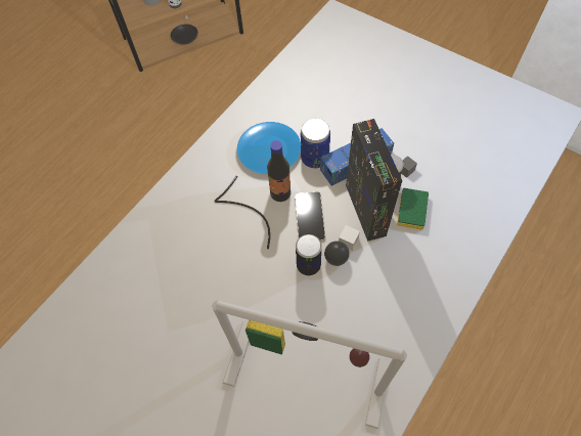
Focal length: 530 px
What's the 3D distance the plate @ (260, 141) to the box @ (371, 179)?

It comes to 0.49 metres.

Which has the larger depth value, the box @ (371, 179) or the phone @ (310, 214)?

The phone is the more distant one.

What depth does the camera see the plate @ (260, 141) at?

It's 1.63 metres away.

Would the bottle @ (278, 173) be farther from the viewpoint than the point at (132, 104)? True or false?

False

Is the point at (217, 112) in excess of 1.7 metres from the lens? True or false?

True

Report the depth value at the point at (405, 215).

Roughly 1.47 metres from the viewpoint.

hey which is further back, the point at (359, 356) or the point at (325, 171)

My answer is the point at (325, 171).

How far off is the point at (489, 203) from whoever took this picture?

Looks like 1.51 metres.

